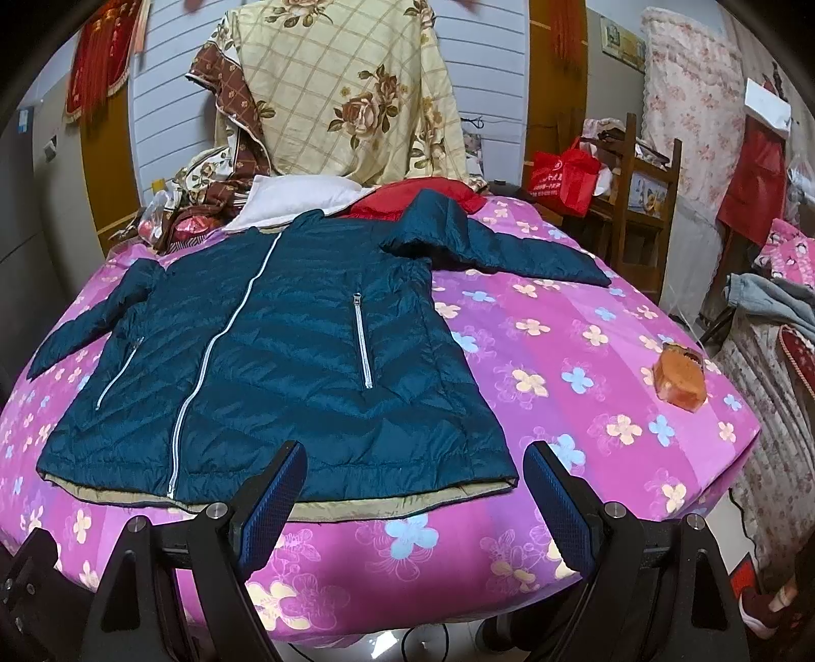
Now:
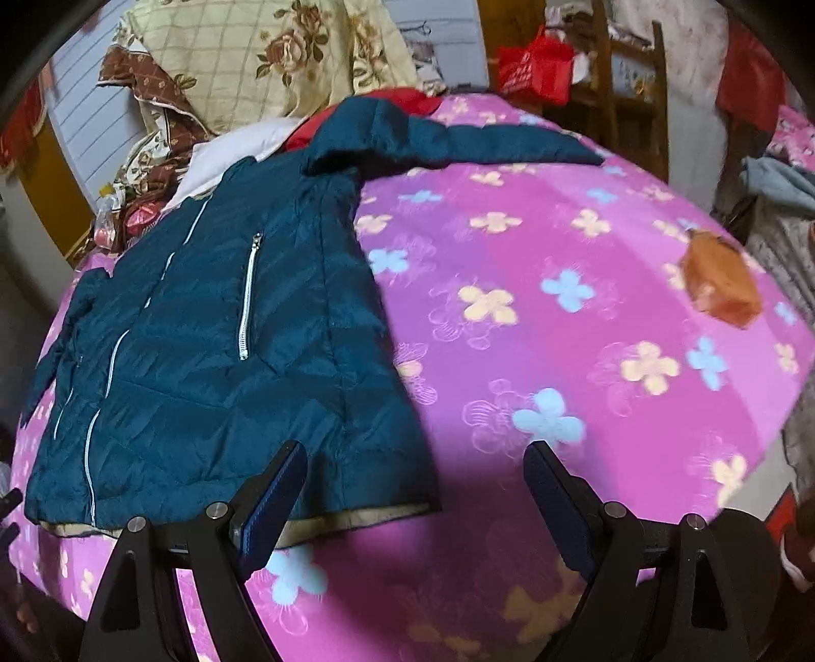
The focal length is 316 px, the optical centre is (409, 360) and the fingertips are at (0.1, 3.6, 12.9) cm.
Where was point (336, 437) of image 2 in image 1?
[462, 442]
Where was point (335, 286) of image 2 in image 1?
[441, 353]
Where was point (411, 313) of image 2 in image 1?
[483, 381]
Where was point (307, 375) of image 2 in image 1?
[430, 406]
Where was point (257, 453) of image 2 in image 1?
[401, 449]
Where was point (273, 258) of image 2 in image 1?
[379, 319]
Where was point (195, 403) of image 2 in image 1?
[334, 411]
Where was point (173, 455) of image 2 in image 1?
[319, 445]
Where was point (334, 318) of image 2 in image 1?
[444, 374]
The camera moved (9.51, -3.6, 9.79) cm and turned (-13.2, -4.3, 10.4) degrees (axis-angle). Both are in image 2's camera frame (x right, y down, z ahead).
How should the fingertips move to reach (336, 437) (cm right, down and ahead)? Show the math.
Same point in image 1: (462, 442)
Lens distortion: small
Corrected for the turn = (462, 442) rotated by (13.2, 4.3, -10.4) degrees = (492, 356)
Parallax in x = 492 - 336 = 156 px
Pixels from centre = 492 - 409 = 83 px
Depth = (focal length × move right - pixels from centre × move ahead) / parallax = (316 × 9.51 - 83 × 9.79) / 156 = (3005.16 - 812.57) / 156 = 2192.59 / 156 = 14.1 cm
Right of the camera ≈ -3.4 cm
Down from the camera ≈ 3.6 cm
Offset = (right, down, depth) - fingertips = (-3.4, 3.6, 14.1) - (0.1, 3.6, 12.9) = (-3.5, 0.0, 1.2) cm
Between the fingers? maybe
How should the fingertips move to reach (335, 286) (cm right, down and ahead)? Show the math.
Same point in image 1: (441, 353)
Lens distortion: small
Corrected for the turn = (441, 353) rotated by (13.2, 4.3, -10.4) degrees = (458, 270)
Parallax in x = 458 - 335 = 123 px
Pixels from centre = 458 - 409 = 49 px
Depth = (focal length × move right - pixels from centre × move ahead) / parallax = (316 × 9.51 - 49 × 9.79) / 123 = (3005.16 - 479.71) / 123 = 2525.45 / 123 = 20.5 cm
Right of the camera ≈ -5.0 cm
Down from the camera ≈ -5.0 cm
Offset = (right, down, depth) - fingertips = (-5.0, -5.0, 20.5) - (0.1, 3.6, 12.9) = (-5.1, -8.6, 7.6) cm
Between the fingers? no
